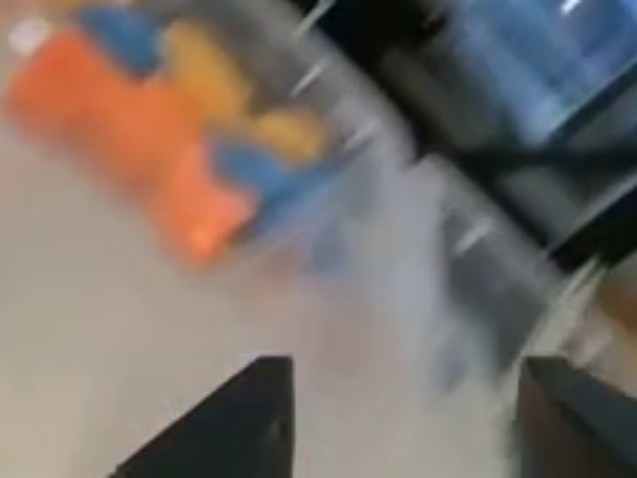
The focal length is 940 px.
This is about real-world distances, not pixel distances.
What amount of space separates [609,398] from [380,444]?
466 mm

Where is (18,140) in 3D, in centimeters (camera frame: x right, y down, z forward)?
(-15.3, -5.0, 47.5)

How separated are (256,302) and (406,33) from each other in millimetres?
704

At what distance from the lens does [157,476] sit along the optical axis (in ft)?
0.24

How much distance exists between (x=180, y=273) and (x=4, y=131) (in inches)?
4.63

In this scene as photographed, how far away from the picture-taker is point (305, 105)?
0.45 meters

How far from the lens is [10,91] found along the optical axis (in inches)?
19.62

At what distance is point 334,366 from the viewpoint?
0.57m

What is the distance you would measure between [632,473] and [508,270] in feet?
1.38

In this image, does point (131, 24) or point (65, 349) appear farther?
point (131, 24)

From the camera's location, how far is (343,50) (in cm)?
119.4

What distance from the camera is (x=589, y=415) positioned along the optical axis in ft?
0.28

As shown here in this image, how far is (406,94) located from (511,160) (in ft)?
1.16

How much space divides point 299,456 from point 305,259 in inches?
7.61

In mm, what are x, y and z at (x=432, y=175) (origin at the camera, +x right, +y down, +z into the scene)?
(52, -29, 428)

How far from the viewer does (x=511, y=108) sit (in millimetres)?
1302

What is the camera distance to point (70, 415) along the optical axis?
0.37 metres

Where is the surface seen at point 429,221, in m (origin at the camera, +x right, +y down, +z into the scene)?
(0.045, -0.007, 0.386)

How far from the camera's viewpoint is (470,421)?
2.189ft
